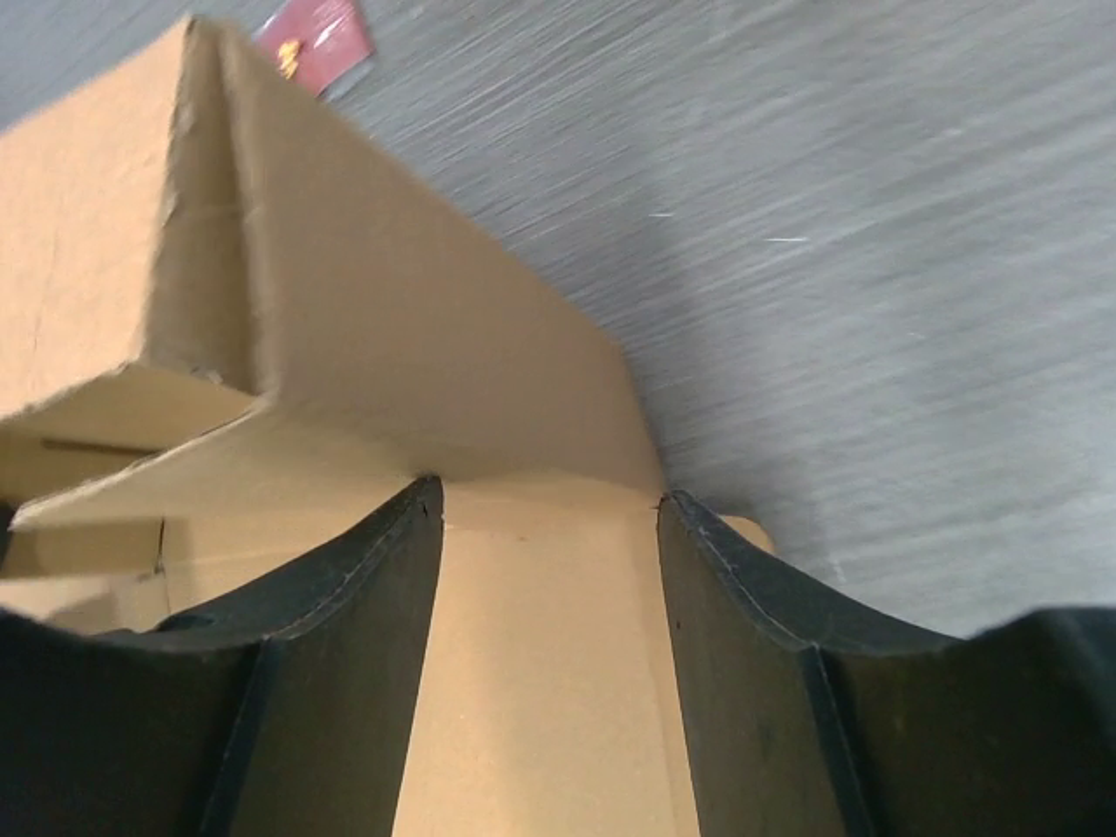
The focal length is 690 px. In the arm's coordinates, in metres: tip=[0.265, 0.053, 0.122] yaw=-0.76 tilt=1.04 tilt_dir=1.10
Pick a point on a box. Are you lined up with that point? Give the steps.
Box: at (257, 330)
Spot straight below the gripper: (686, 495)
Offset right in the image ≈ -0.012 m
Offset up in the image ≈ 0.024 m
Image right, in the arm's axes = (cos(yaw), sin(yaw)) = (cos(-0.76), sin(-0.76)) = (0.725, -0.689)
Image up, in the arm's axes = (-sin(yaw), cos(yaw)) = (0.689, 0.725)
Move = offset right · image right + offset up · image up = -0.012 · (0.725, -0.689) + 0.024 · (0.689, 0.725) = (0.008, 0.026) m
New position = tip + move = (0.265, 0.053) + (0.008, 0.026) = (0.273, 0.079) m
Distance to move = √(0.008² + 0.026²) = 0.027 m
Lined up (within 0.02 m)? 0.027 ≥ 0.02, so no
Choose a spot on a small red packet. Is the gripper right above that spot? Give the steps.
Small red packet: at (316, 39)
Spot straight below the gripper: (686, 495)
Offset right in the image ≈ -0.182 m
Offset up in the image ≈ 0.223 m
Image right, in the arm's axes = (cos(yaw), sin(yaw)) = (cos(-0.76), sin(-0.76)) = (0.725, -0.689)
Image up, in the arm's axes = (-sin(yaw), cos(yaw)) = (0.689, 0.725)
Move = offset right · image right + offset up · image up = -0.182 · (0.725, -0.689) + 0.223 · (0.689, 0.725) = (0.022, 0.287) m
New position = tip + move = (0.265, 0.053) + (0.022, 0.287) = (0.287, 0.340) m
Distance to move = √(0.022² + 0.287²) = 0.288 m
Lined up (within 0.02 m)? 0.288 ≥ 0.02, so no
